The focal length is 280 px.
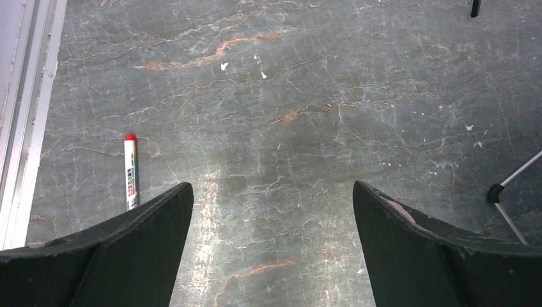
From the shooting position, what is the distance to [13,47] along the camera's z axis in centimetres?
30.4

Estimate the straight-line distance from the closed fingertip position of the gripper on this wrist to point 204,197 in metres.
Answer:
0.182

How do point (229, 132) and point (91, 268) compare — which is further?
point (229, 132)

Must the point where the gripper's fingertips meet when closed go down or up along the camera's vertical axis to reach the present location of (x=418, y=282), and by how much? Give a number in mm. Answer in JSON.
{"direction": "down", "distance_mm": 19}

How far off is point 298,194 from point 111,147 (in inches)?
8.53

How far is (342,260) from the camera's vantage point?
0.322m

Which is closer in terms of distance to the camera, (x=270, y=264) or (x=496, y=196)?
(x=270, y=264)

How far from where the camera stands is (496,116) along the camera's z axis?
0.352 metres

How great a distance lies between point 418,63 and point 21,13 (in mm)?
468

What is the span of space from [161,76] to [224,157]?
118mm

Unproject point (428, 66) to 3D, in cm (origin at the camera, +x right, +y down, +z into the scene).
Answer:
(19.4, -11.1, 34.7)

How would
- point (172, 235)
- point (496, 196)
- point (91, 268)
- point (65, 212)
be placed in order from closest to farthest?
point (91, 268) → point (172, 235) → point (65, 212) → point (496, 196)

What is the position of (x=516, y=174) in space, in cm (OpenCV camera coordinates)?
(30.8, 2.6, 34.8)

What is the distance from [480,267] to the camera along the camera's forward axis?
54 millimetres

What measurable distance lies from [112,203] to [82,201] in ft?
0.104

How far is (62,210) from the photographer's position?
0.296 m

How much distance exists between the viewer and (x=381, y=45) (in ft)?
1.125

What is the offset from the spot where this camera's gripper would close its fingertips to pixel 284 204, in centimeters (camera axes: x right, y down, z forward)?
(1.2, 4.0, 17.0)

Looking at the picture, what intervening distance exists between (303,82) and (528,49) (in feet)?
1.012

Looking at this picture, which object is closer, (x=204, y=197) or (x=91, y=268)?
(x=91, y=268)

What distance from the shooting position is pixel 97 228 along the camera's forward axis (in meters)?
0.091

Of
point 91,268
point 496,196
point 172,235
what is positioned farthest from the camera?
point 496,196

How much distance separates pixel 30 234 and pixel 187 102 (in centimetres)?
21.7

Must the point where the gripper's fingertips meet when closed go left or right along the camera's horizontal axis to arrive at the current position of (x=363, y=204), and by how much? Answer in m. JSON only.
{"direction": "right", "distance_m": 0.044}

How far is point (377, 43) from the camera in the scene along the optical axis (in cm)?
34.2

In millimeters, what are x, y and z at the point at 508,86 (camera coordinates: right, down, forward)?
(304, -88, 356)

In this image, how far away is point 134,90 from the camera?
311mm
